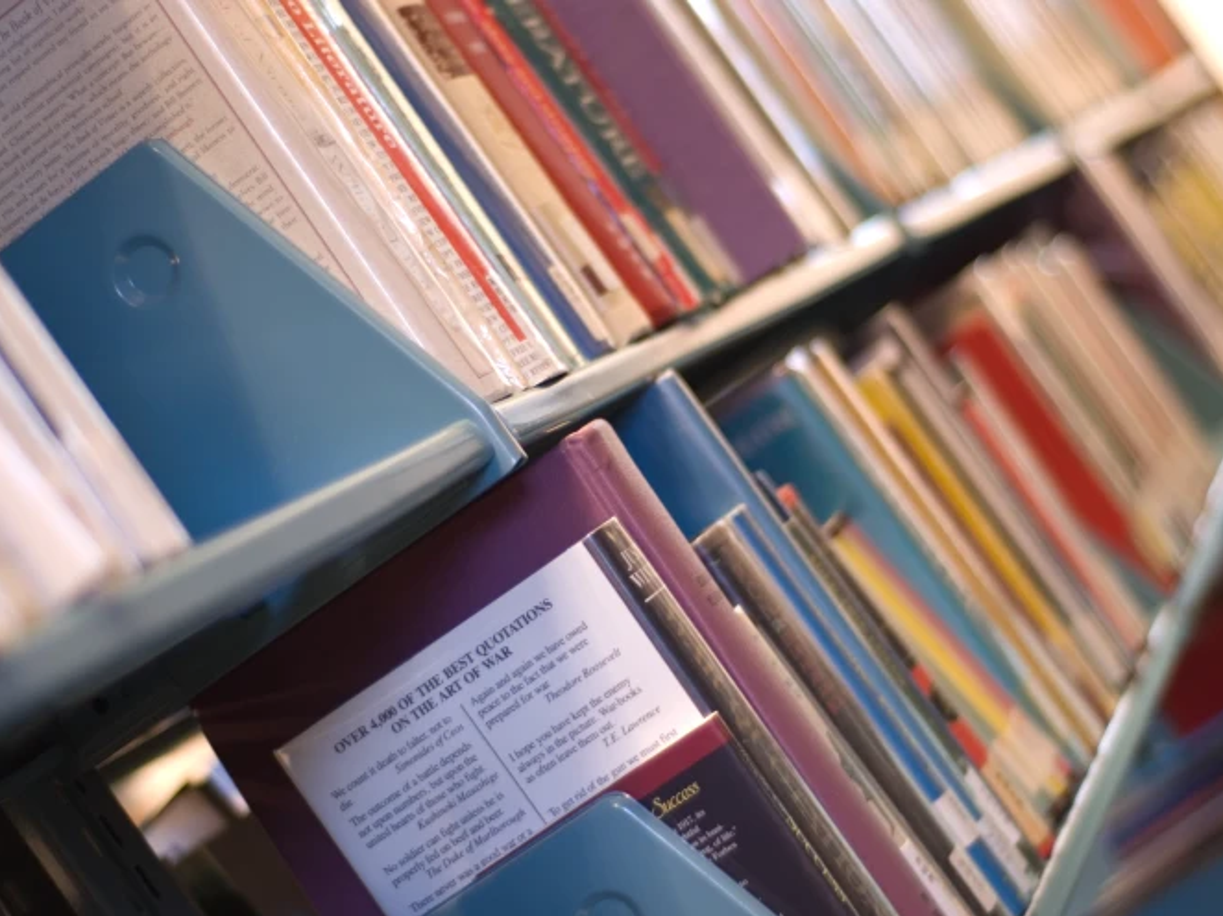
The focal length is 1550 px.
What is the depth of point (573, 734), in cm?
59.7
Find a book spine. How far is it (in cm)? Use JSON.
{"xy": [859, 730], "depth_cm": 70.1}
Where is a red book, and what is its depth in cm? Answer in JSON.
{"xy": [1041, 431], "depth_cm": 98.1}
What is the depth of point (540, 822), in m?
0.59
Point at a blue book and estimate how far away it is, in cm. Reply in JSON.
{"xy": [887, 702], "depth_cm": 71.9}
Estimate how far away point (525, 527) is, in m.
0.60
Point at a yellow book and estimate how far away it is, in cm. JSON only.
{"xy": [956, 558], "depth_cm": 82.8}
